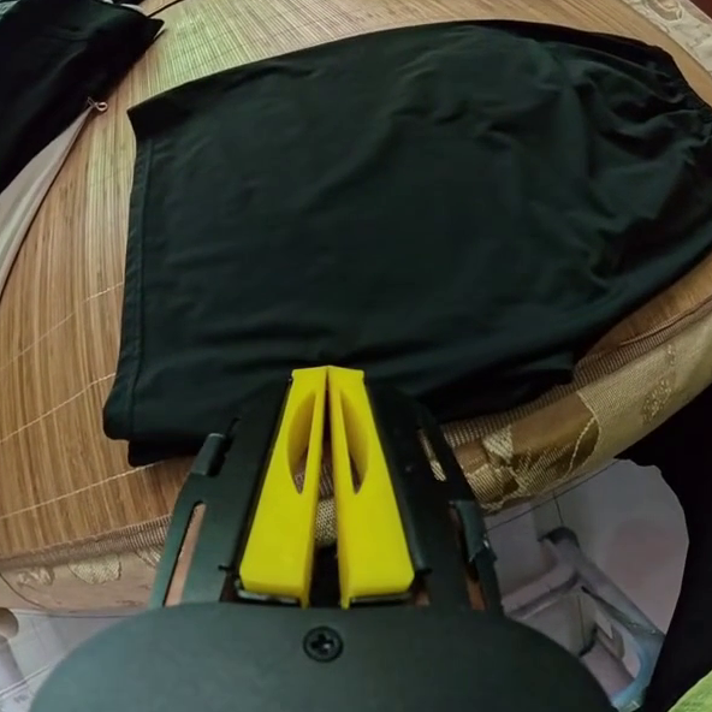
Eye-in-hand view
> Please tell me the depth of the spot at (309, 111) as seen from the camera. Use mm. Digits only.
228
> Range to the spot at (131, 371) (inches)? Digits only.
7.2
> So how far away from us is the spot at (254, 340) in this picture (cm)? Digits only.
19.0
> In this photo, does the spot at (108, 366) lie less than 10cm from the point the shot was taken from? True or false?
False
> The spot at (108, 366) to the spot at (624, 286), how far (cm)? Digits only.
34.6
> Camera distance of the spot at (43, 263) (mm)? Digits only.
236
